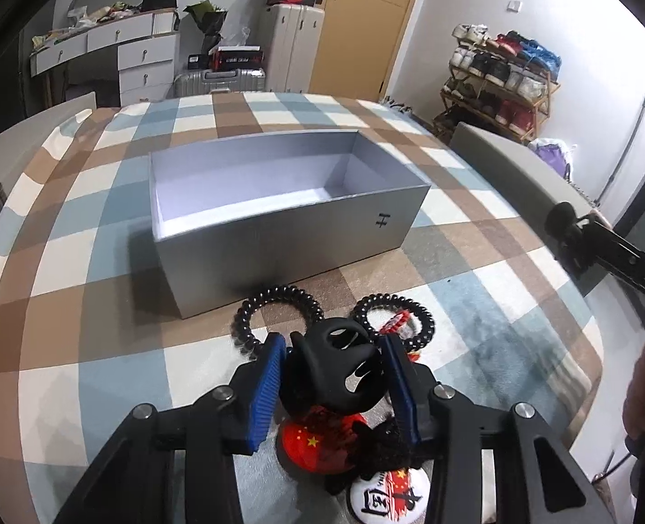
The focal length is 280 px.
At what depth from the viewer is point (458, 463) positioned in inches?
1.82

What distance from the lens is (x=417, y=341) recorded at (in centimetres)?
15.0

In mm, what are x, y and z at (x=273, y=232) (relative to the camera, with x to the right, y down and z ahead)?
(-25, -15, 143)

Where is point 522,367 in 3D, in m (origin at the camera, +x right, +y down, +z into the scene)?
(0.159, 0.084, 0.168)

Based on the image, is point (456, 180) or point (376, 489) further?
point (456, 180)

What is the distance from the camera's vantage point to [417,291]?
20.3cm

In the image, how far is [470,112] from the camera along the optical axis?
1368 millimetres

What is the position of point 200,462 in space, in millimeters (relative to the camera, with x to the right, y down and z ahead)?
(-30, 47, 48)

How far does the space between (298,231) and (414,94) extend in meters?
2.419

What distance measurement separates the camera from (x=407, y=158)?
0.376m

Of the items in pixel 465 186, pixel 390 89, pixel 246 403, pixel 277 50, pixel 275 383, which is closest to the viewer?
pixel 246 403

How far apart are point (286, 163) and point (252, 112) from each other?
252mm

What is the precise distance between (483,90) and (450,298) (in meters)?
1.688

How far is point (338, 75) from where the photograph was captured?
1.942 m

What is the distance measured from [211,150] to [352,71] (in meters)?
2.360

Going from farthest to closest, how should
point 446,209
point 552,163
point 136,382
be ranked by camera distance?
point 552,163
point 446,209
point 136,382

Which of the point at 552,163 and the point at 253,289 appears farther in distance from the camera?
the point at 552,163

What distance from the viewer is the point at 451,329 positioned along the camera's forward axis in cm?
18.4

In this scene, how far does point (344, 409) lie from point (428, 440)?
52 mm

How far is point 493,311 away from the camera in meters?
0.204

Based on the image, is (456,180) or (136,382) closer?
(136,382)

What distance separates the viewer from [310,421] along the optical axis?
0.386 ft

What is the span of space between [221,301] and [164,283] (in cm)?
4.7
